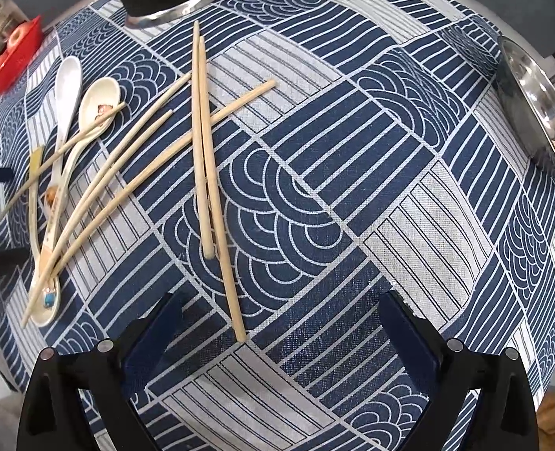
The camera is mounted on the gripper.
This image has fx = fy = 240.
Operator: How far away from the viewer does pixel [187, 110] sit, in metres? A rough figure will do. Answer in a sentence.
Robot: From the lens, pixel [187, 110] is about 0.13 metres away.
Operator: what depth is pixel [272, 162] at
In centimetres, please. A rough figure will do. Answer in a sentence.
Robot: Pixel [272, 162] is at a depth of 12 centimetres.
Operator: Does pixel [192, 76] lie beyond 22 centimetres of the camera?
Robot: no
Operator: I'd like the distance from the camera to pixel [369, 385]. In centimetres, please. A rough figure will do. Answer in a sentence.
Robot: Seen from the camera, pixel [369, 385] lies at a depth of 10 centimetres.
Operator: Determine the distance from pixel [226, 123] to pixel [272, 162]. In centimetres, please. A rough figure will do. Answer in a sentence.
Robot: A string stretched from pixel [226, 123] to pixel [272, 162] would measure 4 centimetres.
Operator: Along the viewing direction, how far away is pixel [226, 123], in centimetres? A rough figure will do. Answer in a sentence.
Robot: Pixel [226, 123] appears at a camera distance of 12 centimetres.
